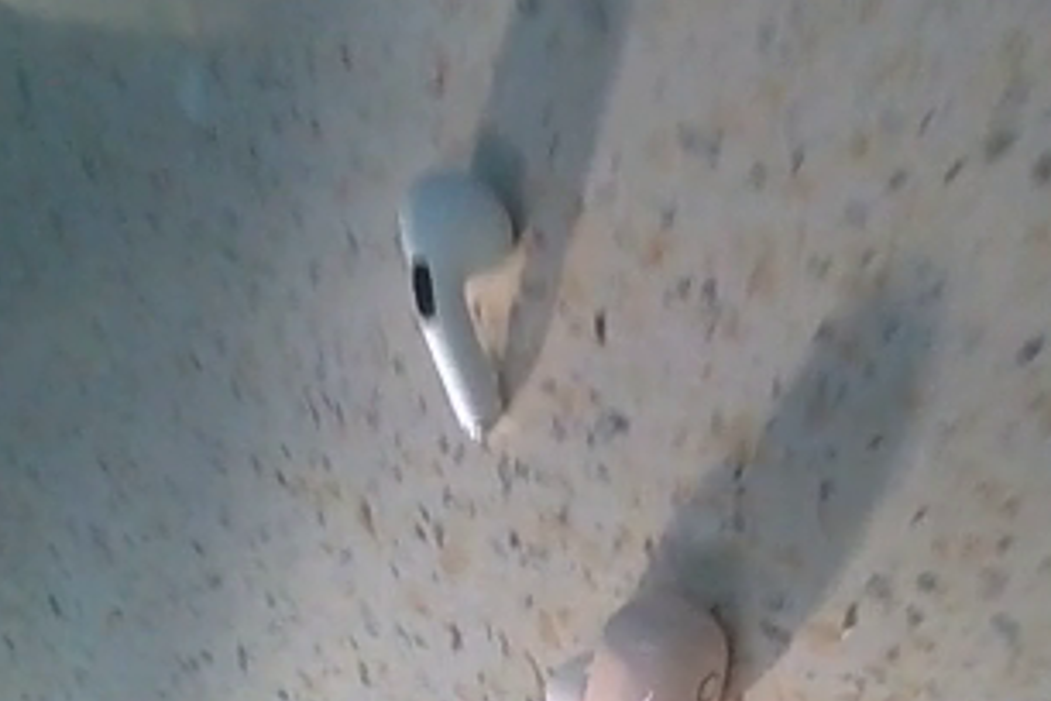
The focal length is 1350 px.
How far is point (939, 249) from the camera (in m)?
0.133
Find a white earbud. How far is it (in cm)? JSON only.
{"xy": [455, 225], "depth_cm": 16.5}
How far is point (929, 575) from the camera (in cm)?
13.8
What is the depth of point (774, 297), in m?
0.147
